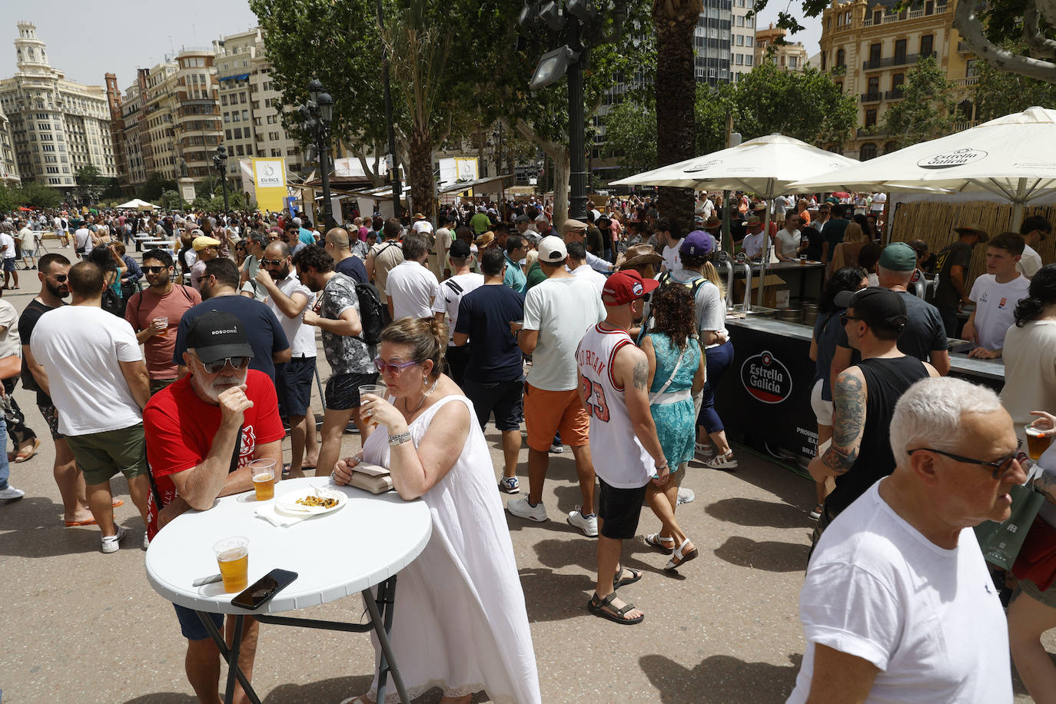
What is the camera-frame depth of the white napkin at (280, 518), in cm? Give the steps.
Edge pixels: (255, 510), (308, 518)
Physical size across the line of sight ≈ 19.2 cm
Size in the image = √((308 − 255)² + (518 − 510)²) = 54 px
Focal length ≈ 630 px
Depth = focal length × physical size / size in the image = 630 × 19.2 / 54 = 224.0 cm
